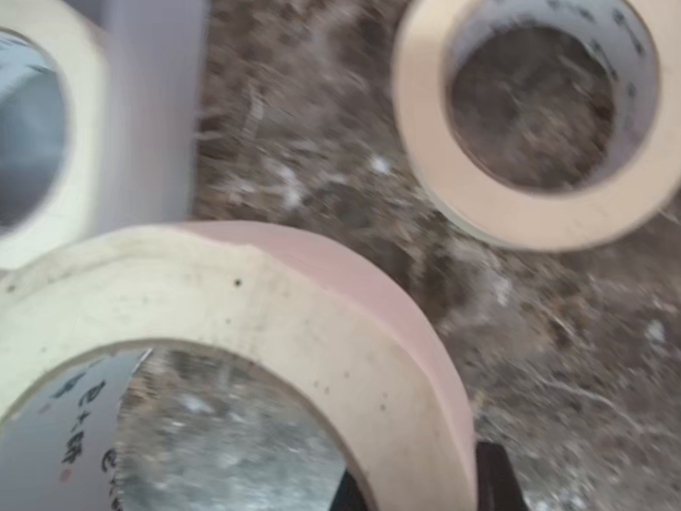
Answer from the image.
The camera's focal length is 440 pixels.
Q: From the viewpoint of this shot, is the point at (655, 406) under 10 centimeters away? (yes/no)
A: no
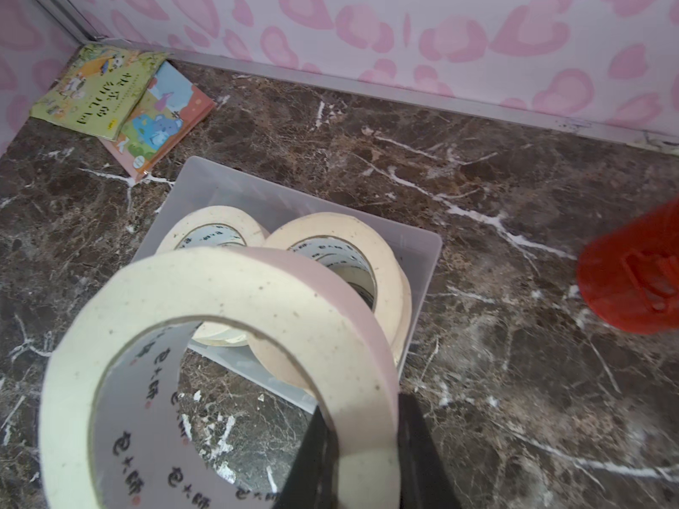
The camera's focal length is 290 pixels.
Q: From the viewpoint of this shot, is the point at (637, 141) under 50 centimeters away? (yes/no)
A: yes
